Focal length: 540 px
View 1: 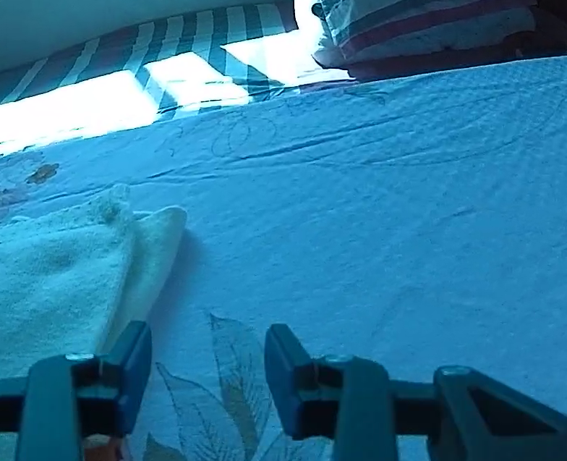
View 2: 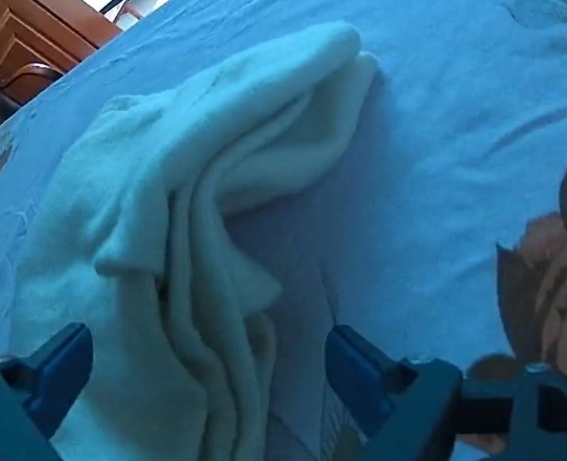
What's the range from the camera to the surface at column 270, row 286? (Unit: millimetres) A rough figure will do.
about 221 millimetres
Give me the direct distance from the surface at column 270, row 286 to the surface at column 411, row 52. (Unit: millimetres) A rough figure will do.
about 138 millimetres
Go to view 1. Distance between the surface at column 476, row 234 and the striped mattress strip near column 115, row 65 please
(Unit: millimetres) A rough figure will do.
about 1398 millimetres
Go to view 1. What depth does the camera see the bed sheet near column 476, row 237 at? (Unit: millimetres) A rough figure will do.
about 276 millimetres
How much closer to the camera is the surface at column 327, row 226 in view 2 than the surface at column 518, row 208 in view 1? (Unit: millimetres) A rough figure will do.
47 millimetres
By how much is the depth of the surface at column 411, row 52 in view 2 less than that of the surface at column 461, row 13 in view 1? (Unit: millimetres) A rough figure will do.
785 millimetres
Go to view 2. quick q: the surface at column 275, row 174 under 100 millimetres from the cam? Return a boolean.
false
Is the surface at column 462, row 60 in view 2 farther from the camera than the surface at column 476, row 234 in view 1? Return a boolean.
false
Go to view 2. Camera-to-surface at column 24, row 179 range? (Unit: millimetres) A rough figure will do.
about 623 millimetres
